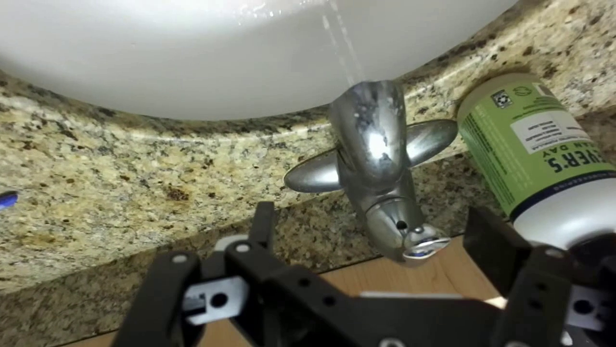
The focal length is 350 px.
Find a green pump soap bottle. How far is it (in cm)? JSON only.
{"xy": [534, 140], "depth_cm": 22.9}
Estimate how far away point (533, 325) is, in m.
0.078
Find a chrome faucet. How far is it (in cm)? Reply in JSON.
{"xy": [371, 140], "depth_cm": 19.0}
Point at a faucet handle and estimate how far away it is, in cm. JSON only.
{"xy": [425, 245], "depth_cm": 18.1}
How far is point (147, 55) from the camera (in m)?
0.240
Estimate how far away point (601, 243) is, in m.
0.206
